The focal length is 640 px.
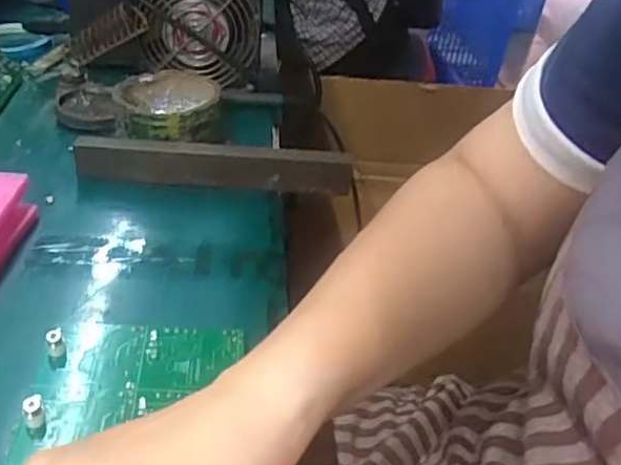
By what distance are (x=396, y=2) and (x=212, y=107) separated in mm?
827

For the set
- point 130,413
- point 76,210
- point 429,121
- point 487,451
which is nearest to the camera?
point 130,413

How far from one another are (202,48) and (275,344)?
428 millimetres

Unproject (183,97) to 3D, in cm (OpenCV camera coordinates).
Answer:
(-11.9, -12.6, 58.3)

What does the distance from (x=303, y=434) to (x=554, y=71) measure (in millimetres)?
202

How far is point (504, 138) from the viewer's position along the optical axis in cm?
36.2

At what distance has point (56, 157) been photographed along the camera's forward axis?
51.4cm

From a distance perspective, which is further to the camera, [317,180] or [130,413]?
[317,180]

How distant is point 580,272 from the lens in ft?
0.79

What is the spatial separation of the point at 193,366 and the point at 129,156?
21.0 cm

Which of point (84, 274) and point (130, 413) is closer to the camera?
point (130, 413)

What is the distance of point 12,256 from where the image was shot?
0.40 metres

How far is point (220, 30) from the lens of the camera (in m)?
0.61

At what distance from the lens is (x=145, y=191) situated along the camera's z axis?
493mm

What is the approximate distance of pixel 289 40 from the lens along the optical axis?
119.5 centimetres

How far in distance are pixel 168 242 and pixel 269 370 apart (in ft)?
0.73

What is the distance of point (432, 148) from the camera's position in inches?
52.04

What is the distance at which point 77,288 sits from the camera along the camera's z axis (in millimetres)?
394

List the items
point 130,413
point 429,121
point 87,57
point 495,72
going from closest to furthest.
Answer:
point 130,413 → point 87,57 → point 429,121 → point 495,72

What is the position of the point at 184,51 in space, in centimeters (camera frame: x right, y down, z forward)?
(-12.4, -17.6, 61.4)

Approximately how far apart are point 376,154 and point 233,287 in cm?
92.8

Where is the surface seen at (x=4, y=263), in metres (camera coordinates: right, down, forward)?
(-0.201, 0.021, 0.395)
